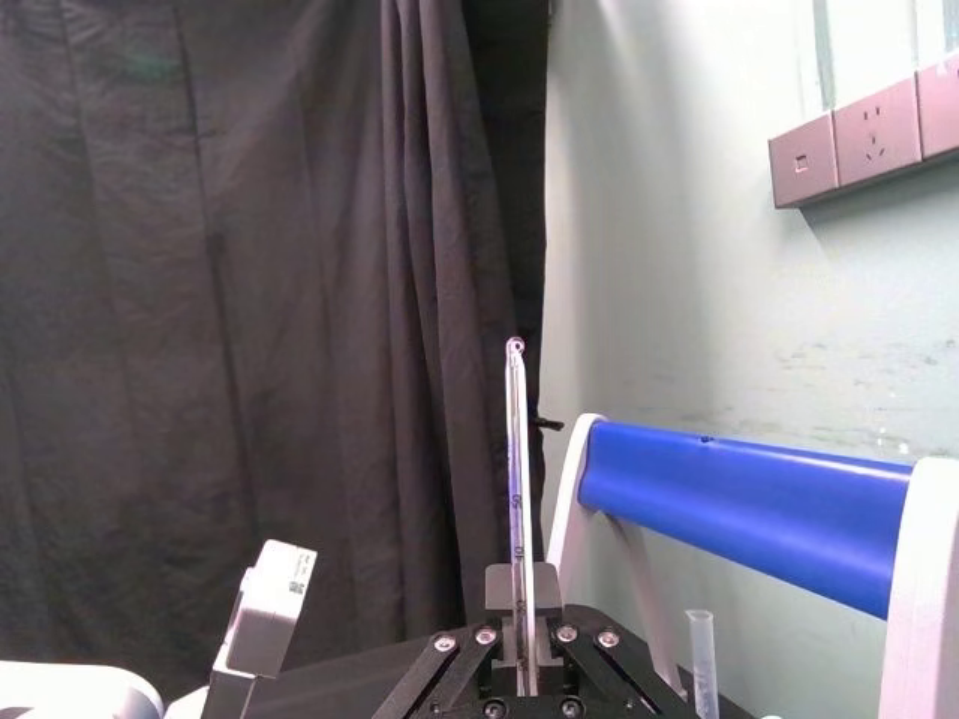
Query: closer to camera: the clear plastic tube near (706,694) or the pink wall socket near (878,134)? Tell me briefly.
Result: The clear plastic tube is closer to the camera.
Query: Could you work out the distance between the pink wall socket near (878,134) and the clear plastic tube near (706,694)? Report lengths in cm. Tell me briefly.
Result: It comes to 55.9 cm.
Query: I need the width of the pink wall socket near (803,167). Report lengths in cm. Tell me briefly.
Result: 7.7 cm wide.
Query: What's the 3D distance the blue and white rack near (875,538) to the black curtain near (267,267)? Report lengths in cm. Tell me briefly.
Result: roughly 103.8 cm
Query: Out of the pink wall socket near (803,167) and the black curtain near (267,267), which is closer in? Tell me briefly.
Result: The pink wall socket is closer to the camera.
